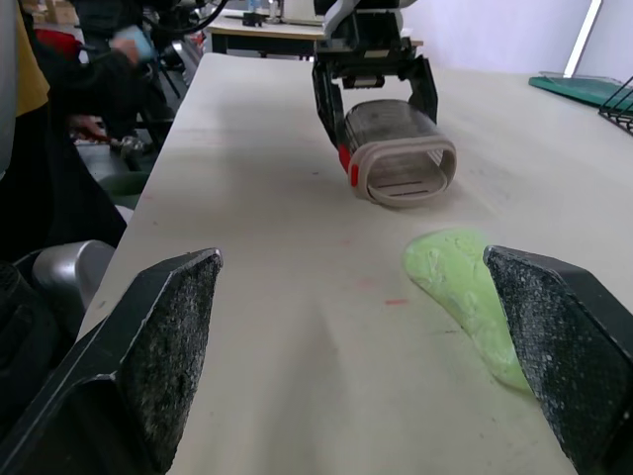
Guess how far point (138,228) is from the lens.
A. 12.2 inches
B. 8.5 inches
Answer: B
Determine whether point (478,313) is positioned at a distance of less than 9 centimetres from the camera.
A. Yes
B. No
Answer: B
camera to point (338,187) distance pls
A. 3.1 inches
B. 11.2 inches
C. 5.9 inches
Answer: B
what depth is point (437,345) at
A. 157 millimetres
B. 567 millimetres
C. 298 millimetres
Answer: A
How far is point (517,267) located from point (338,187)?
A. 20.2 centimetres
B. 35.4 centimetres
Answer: A
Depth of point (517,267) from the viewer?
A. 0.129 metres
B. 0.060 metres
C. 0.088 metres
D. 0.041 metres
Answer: C
